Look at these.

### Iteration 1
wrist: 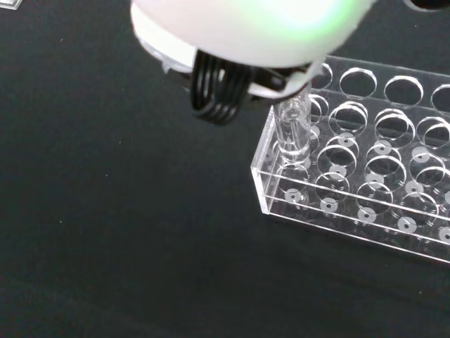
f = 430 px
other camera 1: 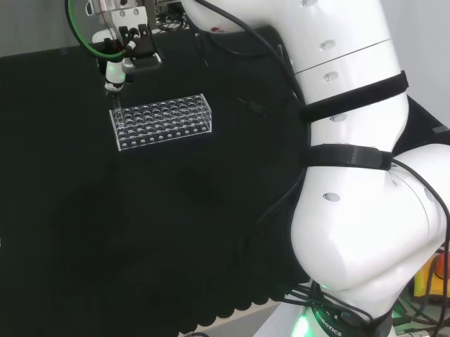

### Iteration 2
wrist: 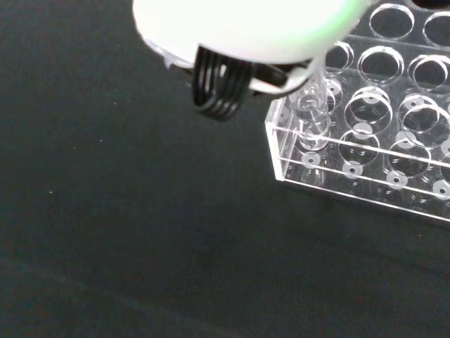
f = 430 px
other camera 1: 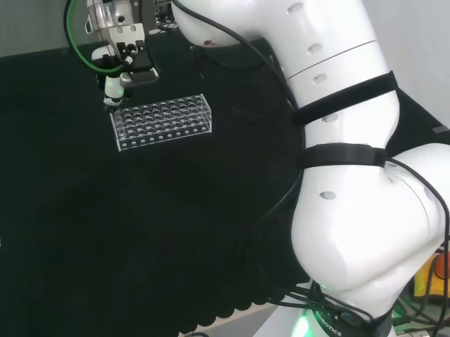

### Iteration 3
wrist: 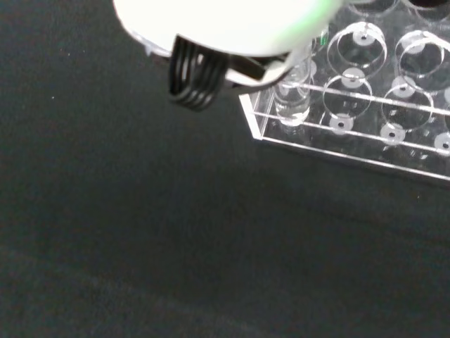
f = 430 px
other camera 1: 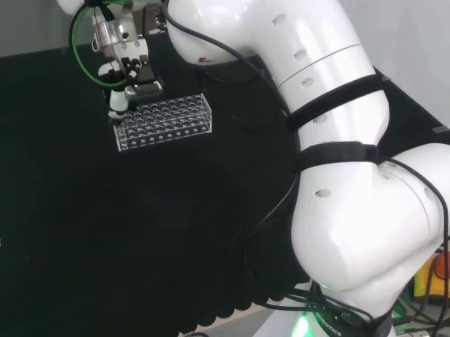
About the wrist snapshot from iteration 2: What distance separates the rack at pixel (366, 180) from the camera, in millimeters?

250 millimetres.

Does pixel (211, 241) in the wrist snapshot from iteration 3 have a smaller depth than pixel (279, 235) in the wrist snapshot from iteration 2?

Yes.

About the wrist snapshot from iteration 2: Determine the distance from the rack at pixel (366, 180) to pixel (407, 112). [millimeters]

49 millimetres.

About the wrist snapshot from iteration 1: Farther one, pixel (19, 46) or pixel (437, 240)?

Pixel (19, 46).

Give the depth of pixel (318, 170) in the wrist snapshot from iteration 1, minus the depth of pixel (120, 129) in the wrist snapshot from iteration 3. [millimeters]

54 millimetres.

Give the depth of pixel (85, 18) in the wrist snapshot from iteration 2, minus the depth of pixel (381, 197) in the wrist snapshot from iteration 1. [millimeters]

50 millimetres.

